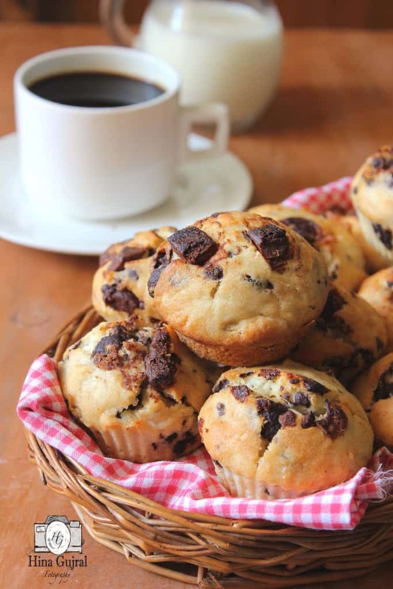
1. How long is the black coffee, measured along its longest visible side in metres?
0.075 m
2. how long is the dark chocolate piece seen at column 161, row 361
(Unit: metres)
0.024 m
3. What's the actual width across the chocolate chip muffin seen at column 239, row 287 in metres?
0.064 m
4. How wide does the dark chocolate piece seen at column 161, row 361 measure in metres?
0.013 m
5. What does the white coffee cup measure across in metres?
0.092 m
